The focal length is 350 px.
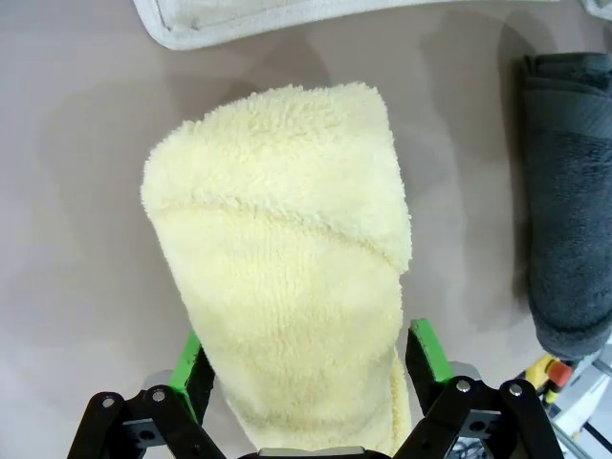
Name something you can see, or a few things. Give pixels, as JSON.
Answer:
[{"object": "yellow towel", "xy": [288, 269]}]

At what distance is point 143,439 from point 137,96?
0.411ft

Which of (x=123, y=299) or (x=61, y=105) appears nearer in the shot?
(x=61, y=105)

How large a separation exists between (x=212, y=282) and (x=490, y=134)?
0.564 feet

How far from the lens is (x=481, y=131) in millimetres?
173

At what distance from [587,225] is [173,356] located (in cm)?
23.4

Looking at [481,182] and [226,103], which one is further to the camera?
[481,182]

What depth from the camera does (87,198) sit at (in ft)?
0.417

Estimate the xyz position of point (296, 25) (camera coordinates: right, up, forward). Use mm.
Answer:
(-4, 90, 130)

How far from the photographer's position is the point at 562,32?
170 millimetres

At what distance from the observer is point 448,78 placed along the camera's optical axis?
0.157 meters

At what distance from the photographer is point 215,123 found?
8.3cm

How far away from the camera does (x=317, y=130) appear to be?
8.1 cm

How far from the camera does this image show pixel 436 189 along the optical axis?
6.88 inches

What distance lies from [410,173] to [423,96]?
40mm

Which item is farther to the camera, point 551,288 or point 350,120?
point 551,288

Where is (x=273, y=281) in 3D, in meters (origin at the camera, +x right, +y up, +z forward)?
(-0.008, -0.012, 0.087)

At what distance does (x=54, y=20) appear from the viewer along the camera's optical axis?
3.85 inches
